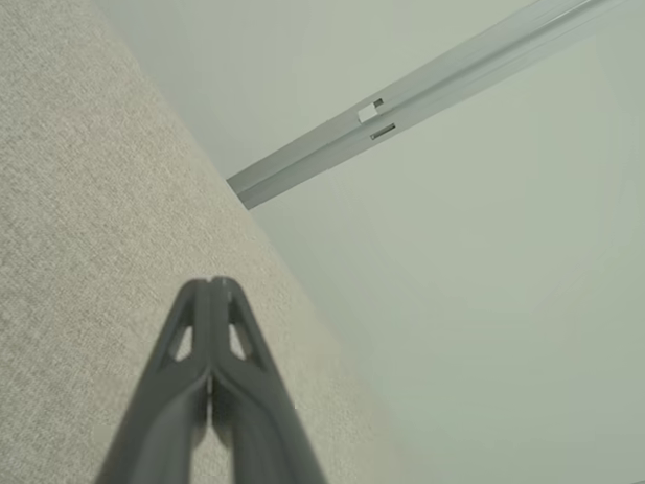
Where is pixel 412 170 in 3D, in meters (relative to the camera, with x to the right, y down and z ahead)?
(0.125, -0.102, 0.793)

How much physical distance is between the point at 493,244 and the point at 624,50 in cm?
29.6

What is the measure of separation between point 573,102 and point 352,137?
27.6 cm

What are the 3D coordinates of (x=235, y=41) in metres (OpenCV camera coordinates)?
(-0.112, -0.264, 0.669)

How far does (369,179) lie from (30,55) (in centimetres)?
59.6

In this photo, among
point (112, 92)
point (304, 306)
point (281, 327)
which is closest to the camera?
point (112, 92)

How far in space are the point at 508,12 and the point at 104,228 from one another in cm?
60.7

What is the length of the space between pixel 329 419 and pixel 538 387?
0.749m

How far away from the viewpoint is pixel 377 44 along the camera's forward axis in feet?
2.259

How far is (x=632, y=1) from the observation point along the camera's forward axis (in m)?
0.674

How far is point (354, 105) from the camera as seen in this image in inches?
28.66

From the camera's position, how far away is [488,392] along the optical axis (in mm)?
1036

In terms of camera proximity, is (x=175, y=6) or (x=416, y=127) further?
(x=416, y=127)

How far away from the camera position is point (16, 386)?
158 mm

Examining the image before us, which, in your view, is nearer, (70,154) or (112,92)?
(70,154)

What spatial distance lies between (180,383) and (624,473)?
1345mm

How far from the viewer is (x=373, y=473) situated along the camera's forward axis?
1.444ft

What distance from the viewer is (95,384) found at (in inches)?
7.56

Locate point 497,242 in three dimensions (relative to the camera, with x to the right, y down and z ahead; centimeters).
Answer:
(25.9, 0.1, 86.2)

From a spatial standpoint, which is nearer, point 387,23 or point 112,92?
point 112,92

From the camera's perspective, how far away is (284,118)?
732 mm

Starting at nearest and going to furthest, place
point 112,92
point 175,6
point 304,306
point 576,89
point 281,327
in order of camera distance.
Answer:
point 112,92, point 281,327, point 304,306, point 175,6, point 576,89

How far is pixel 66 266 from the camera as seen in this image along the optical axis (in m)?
0.203
